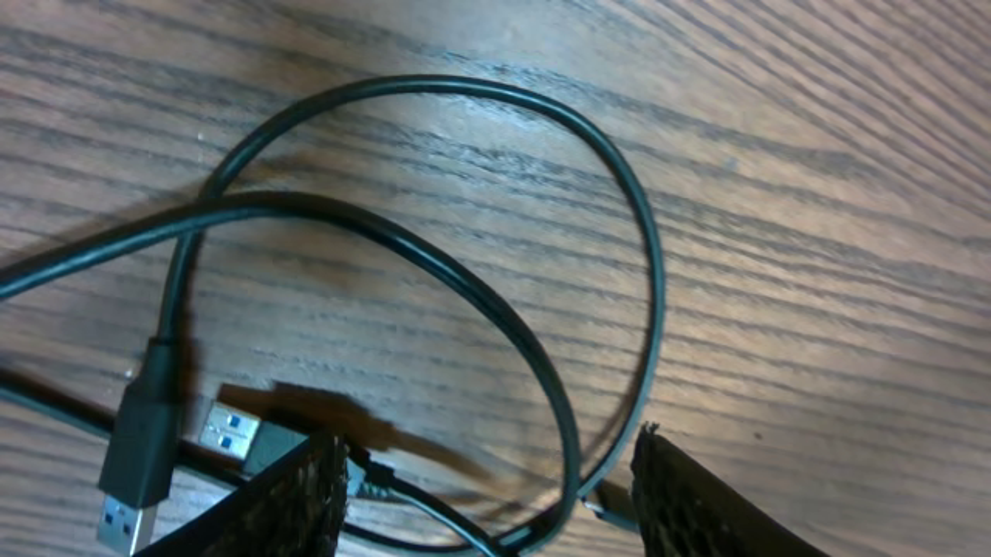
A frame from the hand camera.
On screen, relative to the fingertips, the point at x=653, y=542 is lower.
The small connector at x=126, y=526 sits 9.0 cm from the gripper's fingertips.
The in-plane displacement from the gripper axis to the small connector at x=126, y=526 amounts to 8.5 cm to the left and 3.0 cm down.
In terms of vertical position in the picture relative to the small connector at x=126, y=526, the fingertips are further up.
